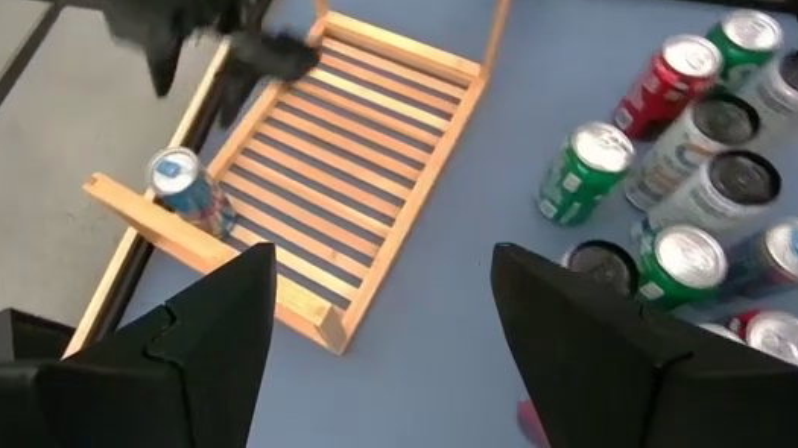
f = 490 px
the canned beverage near column 184, row 184 distance from fingertips (centimeters): 39.1
the green can near column 589, row 167 horizontal side vs hand: right
jaw tip to the black-topped can near column 731, row 190 distance (centimeters): 42.8
end effector to the green can near column 589, row 167 axial (centimeters): 34.0
